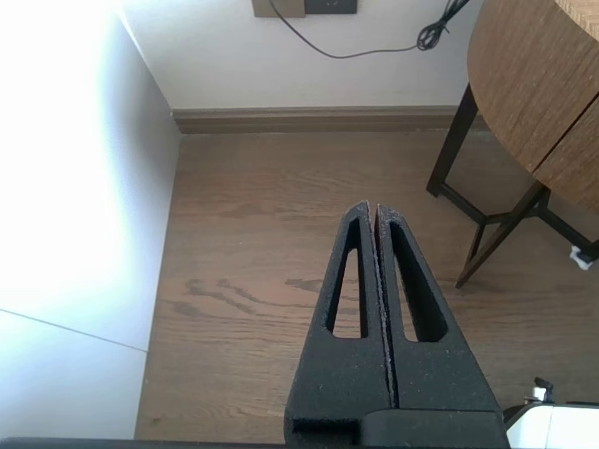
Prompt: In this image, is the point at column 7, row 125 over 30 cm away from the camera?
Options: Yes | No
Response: Yes

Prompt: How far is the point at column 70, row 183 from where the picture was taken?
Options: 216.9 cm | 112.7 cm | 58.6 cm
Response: 58.6 cm

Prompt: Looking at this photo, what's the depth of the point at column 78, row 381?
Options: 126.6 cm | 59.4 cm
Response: 59.4 cm

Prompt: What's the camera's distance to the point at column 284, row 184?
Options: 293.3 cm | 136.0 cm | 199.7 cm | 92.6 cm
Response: 92.6 cm

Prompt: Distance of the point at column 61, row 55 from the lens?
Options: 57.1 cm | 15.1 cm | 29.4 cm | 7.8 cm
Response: 57.1 cm

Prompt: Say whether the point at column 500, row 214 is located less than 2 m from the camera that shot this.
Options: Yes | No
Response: Yes

